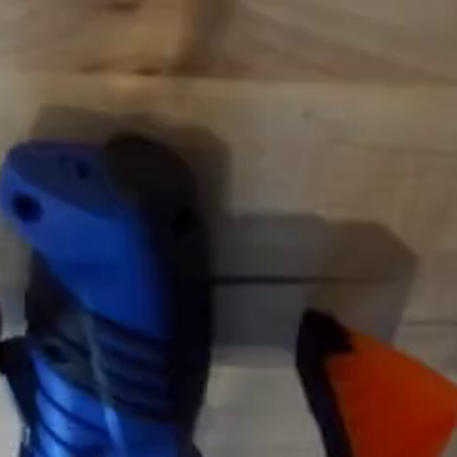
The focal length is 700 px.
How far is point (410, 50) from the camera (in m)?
0.158
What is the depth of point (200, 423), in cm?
23.8
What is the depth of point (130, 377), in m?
0.188
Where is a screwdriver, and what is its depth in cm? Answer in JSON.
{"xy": [92, 374], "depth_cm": 18.4}
